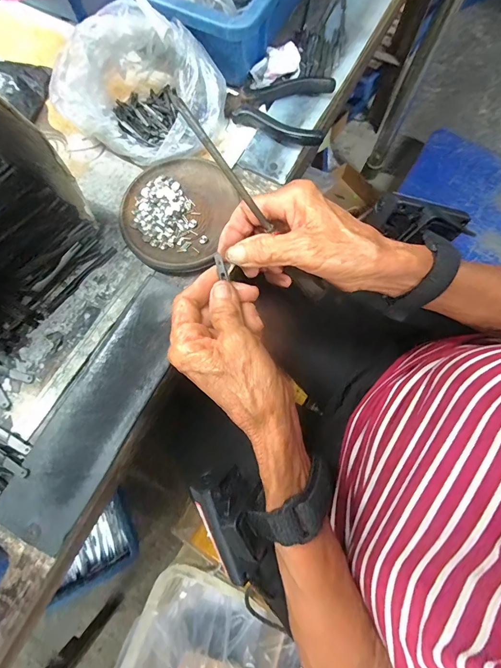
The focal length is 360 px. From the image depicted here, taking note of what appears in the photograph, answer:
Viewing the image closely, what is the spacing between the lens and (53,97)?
30.9 cm

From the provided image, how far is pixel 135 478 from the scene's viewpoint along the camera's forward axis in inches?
33.31

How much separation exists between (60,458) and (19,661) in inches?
21.20

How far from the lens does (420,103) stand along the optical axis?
49.28 inches

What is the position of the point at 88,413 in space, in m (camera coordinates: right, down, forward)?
(-0.127, 0.061, 0.284)

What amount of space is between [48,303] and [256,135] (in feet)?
0.836

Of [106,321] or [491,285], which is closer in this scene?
[491,285]

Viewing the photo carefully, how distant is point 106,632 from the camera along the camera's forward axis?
0.786 m

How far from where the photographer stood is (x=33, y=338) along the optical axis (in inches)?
12.17

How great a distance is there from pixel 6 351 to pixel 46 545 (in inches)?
6.09

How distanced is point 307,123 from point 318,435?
14.02 inches

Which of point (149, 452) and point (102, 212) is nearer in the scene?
point (102, 212)

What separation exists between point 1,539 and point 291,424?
235 millimetres

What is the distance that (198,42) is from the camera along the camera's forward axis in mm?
326

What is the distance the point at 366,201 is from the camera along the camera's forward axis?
104.9 cm

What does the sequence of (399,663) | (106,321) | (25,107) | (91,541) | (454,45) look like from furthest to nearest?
(454,45), (91,541), (25,107), (106,321), (399,663)

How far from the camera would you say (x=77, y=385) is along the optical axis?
287 mm

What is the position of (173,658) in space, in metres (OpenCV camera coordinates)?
(-0.109, 0.457, 0.533)

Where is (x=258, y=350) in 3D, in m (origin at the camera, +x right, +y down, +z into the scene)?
(0.005, 0.009, 0.222)

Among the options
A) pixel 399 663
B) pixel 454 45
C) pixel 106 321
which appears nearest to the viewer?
pixel 399 663

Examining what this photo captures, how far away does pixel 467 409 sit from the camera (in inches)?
10.84

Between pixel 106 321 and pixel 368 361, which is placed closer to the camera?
pixel 106 321

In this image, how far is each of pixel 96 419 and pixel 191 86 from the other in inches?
12.32
